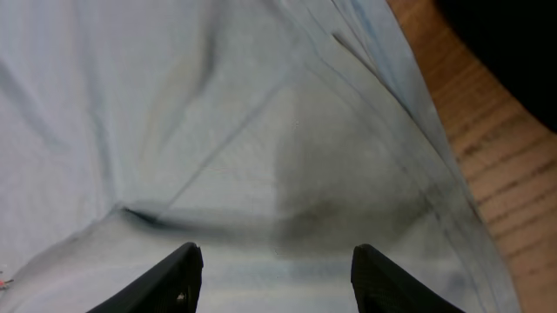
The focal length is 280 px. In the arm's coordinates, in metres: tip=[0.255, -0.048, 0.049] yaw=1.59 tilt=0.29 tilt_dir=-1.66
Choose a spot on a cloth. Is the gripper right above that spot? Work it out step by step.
Cloth: at (175, 104)
Where the gripper would land: (309, 179)
Gap right in the image ≈ -0.076 m
Gap up in the image ≈ 0.034 m
Image right, in the arm's axes = (cos(yaw), sin(yaw)) = (cos(1.59), sin(1.59)) = (-0.019, 1.000)
Image up, in the arm's axes = (-sin(yaw), cos(yaw)) = (-1.000, -0.019)
Move = gap right × image right + gap up × image up = -0.076 × (-0.019, 1.000) + 0.034 × (-1.000, -0.019) = (-0.033, -0.077) m
Target = tip + move = (0.255, -0.048) + (-0.033, -0.077) = (0.222, -0.125) m
Distance to move = √((-0.033)² + (-0.077)²) = 0.084 m
Lined up (within 0.02 m)? 0.084 ≥ 0.02, so no
